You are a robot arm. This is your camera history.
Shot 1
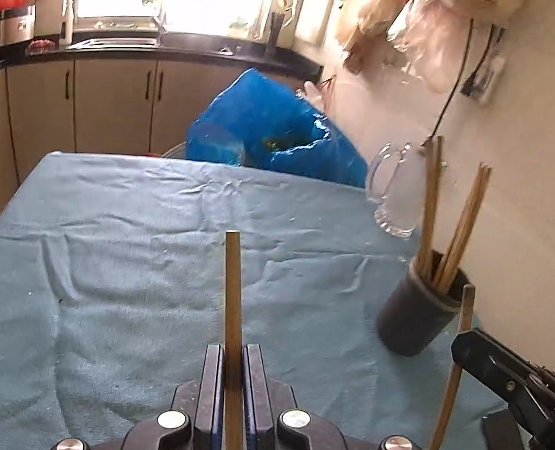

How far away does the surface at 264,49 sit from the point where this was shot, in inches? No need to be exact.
68

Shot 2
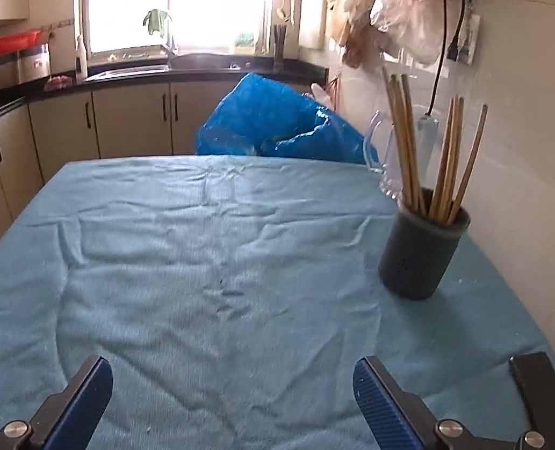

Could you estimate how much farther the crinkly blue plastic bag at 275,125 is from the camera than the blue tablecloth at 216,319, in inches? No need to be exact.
24

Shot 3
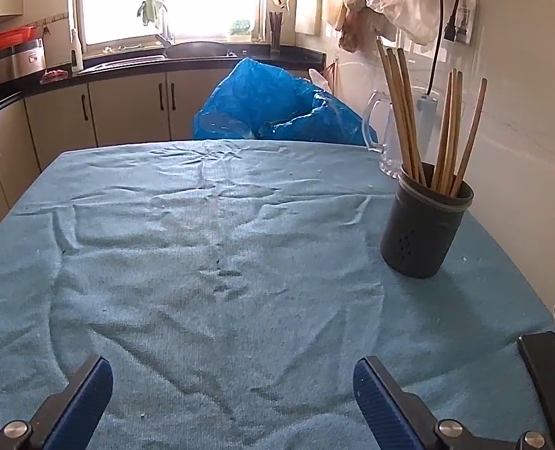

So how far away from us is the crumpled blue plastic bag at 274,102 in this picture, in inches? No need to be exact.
33

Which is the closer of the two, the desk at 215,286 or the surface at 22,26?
desk at 215,286

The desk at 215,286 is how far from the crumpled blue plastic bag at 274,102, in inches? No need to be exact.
27

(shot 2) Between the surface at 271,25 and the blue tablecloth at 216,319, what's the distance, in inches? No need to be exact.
76

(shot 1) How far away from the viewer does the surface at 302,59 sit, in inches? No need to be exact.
62

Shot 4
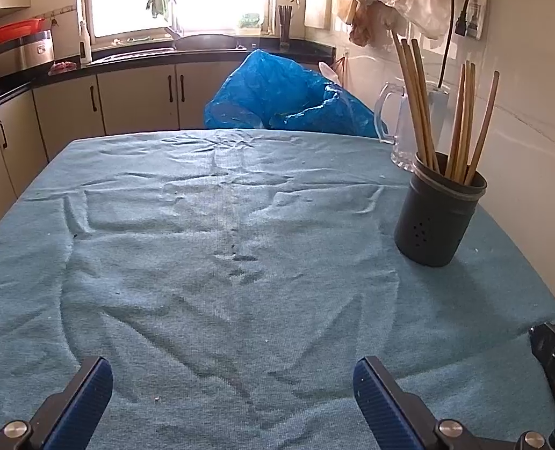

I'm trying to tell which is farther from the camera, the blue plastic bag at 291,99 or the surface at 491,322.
blue plastic bag at 291,99

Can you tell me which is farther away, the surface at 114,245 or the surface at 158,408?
surface at 114,245

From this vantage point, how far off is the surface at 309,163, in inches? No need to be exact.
20

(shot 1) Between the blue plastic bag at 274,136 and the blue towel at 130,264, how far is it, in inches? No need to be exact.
24

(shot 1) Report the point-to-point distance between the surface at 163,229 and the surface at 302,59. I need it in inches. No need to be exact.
59

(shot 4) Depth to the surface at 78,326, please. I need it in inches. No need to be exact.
8

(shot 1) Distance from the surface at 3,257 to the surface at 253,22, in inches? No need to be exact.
75

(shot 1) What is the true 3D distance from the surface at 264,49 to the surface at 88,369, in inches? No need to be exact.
74

